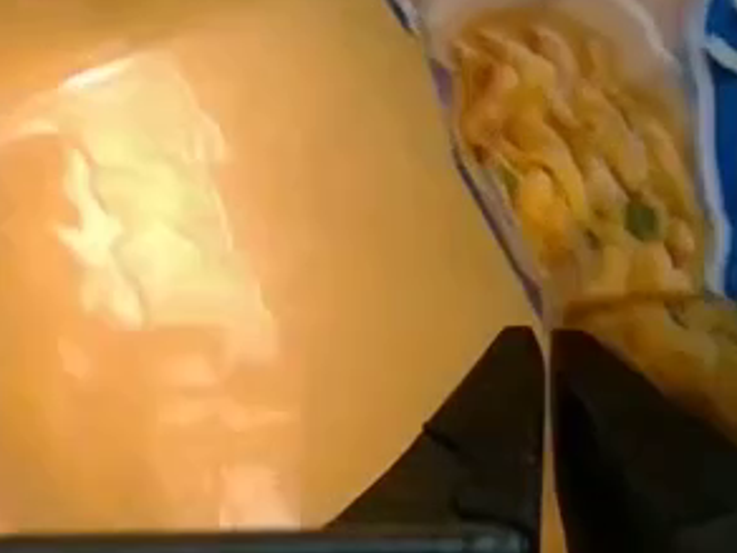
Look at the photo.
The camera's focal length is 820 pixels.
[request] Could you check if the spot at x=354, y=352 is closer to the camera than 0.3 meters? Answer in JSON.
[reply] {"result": true}
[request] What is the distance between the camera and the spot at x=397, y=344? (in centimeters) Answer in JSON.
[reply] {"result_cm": 14.3}
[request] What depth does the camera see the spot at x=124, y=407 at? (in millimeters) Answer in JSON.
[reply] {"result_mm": 144}
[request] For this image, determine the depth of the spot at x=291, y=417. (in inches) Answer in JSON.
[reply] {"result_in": 5.6}
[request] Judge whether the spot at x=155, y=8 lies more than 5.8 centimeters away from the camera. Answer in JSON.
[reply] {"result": true}
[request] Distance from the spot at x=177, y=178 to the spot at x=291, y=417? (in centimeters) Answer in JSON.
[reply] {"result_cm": 4.5}
